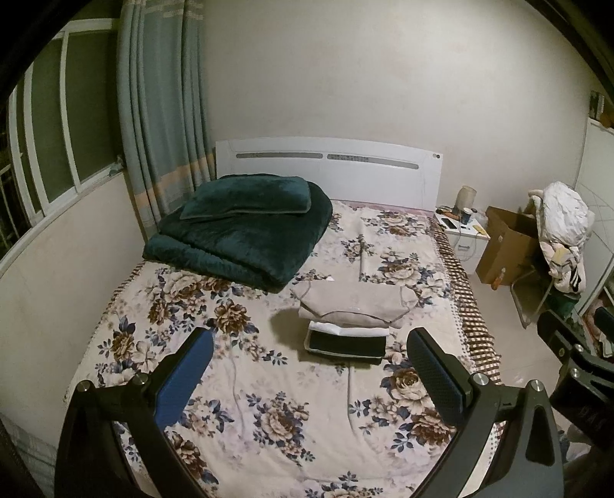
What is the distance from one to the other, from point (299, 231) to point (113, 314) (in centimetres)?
93.8

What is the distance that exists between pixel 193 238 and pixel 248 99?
1132mm

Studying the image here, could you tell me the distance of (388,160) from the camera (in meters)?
1.488

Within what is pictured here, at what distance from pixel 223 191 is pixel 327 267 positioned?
64.9 centimetres

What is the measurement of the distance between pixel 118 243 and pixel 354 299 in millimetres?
1292

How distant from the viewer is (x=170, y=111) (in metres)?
1.098

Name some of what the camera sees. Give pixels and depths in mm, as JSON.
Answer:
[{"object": "pillow", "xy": [256, 196], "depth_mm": 1100}, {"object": "floral bed", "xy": [269, 402], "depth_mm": 583}, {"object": "beige garment", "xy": [351, 303], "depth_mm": 638}]

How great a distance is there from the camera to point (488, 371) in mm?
592

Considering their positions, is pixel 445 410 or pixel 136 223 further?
pixel 136 223

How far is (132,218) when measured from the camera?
112.6cm

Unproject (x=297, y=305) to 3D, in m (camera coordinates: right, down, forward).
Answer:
(-0.040, 0.172, 0.883)

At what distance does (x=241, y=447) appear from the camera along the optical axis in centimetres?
46.6

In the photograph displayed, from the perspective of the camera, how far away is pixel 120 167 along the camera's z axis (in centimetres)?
94.4

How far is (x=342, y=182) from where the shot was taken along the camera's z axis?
1.621m

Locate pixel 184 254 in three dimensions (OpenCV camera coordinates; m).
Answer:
(-0.572, -0.029, 0.981)

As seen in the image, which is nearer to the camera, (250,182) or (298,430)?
(298,430)

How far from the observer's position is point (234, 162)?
65.88 inches

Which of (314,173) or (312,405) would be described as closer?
(312,405)
